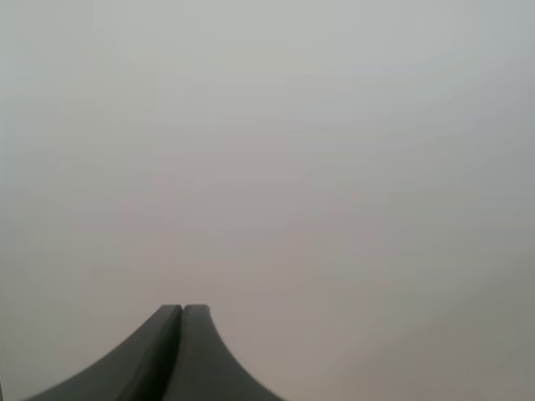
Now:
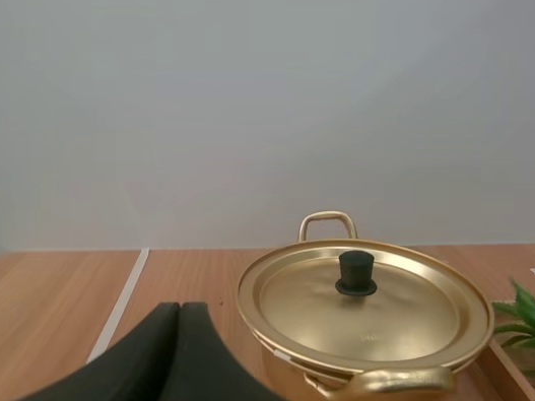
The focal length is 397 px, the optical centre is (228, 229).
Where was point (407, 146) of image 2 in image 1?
[439, 375]
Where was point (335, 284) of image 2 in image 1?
out of view
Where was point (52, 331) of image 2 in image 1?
out of view
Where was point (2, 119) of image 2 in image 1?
[105, 323]
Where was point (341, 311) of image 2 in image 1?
out of view
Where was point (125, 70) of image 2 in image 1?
[205, 298]
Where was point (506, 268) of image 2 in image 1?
out of view
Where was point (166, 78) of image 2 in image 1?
[237, 307]
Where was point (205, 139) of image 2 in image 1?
[265, 354]
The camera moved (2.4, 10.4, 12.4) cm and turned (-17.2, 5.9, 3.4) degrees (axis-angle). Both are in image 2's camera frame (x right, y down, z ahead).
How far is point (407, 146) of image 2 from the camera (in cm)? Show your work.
Same point in image 1: (439, 375)
Lens distortion: small
Corrected for the turn = (439, 375) rotated by (17.2, -5.9, -3.4) degrees = (383, 236)
Disparity in y = 236 - 146 = 90 px
Pixels from centre = 236 - 229 = 7 px
Depth = (focal length × move down - pixels from centre × move ahead) / disparity = (397 × 10.4 - 7 × 12.4) / 90 = (4128.8 - 86.8) / 90 = 4042 / 90 = 44.9 cm
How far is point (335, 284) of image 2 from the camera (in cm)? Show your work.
Same point in image 1: out of view, so can't triangulate
Estimated depth ≈ 28.8 cm
